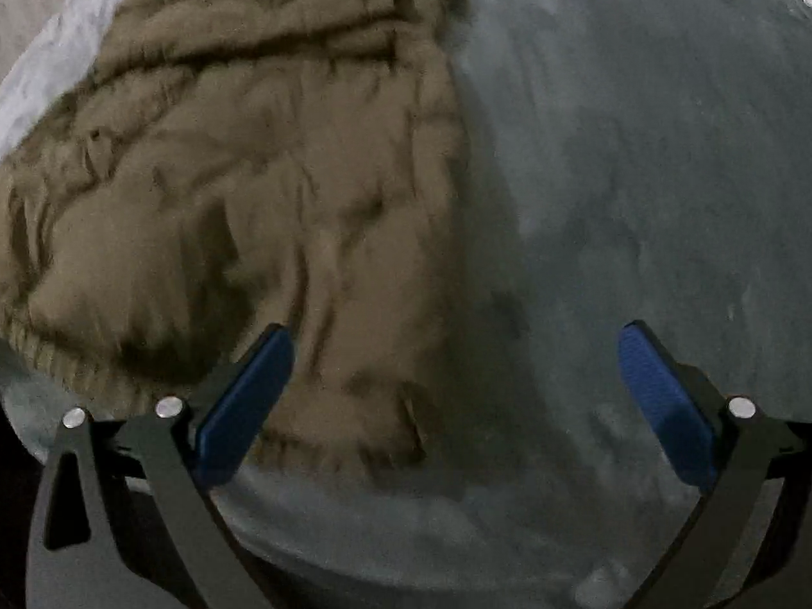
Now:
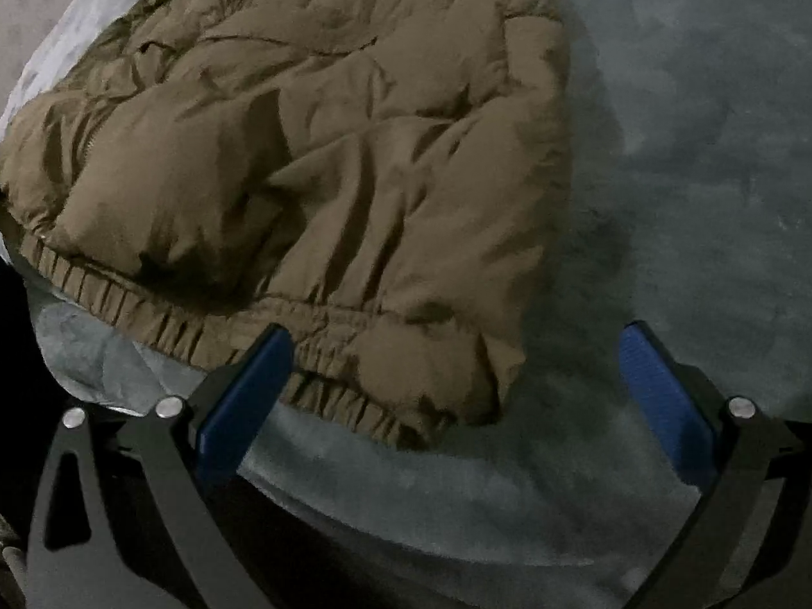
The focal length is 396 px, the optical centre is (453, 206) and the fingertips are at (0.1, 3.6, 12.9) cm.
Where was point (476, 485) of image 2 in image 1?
[419, 521]
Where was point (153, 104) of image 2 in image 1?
[116, 203]
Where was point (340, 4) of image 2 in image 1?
[271, 104]
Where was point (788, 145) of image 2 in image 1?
[681, 205]
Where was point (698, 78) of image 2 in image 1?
[592, 158]
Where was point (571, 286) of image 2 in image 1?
[474, 354]
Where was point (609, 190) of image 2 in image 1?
[505, 270]
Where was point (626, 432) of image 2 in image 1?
[542, 469]
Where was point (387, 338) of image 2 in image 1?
[327, 402]
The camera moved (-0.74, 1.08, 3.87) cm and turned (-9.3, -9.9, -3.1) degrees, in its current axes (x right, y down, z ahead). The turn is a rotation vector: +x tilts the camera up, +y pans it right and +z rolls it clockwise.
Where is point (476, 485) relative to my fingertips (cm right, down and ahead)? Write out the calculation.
Same point in image 1: (419, 521)
Lens distortion: too large to triangulate
Depth by eye ≈ 15.1 cm
Right of the camera ≈ 1.1 cm
Down from the camera ≈ 13.1 cm
Offset = (right, down, depth) − fingertips = (1.1, 13.1, 15.1) − (0.1, 3.6, 12.9) = (1.0, 9.5, 2.2) cm
Is that point where the fingertips would close? no
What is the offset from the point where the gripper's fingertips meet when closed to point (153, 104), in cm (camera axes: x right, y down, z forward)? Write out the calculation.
Same point in image 1: (116, 203)
Lens distortion: too large to triangulate
Depth by eye ≈ 15.4 cm
Right of the camera ≈ -15.4 cm
Down from the camera ≈ -5.2 cm
Offset = (right, down, depth) − fingertips = (-15.4, -5.2, 15.4) − (0.1, 3.6, 12.9) = (-15.5, -8.8, 2.5) cm
Is that point where the fingertips would close? no
